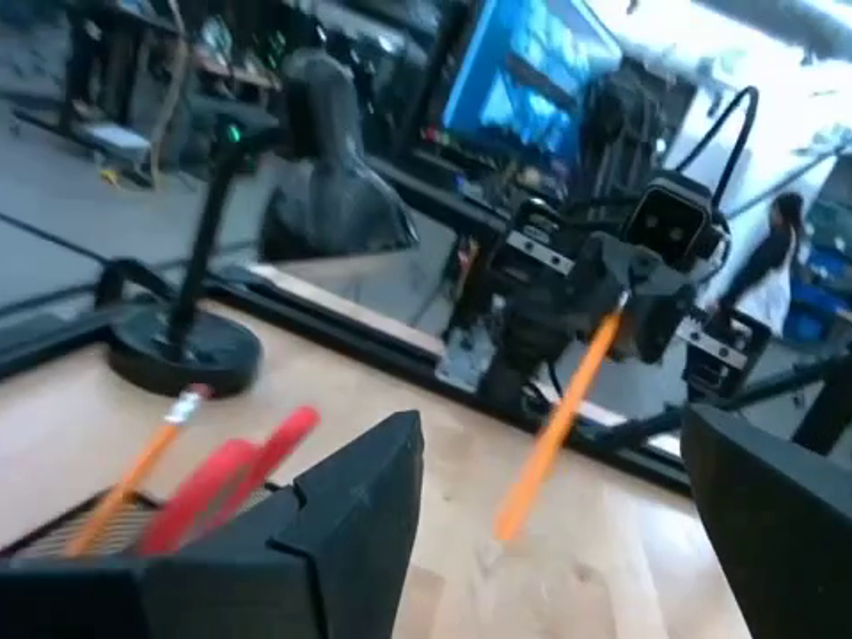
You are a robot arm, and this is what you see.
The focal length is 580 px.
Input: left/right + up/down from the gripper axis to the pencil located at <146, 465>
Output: 16.1 cm left, then 8.5 cm down
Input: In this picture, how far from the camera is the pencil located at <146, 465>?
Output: roughly 24.5 cm
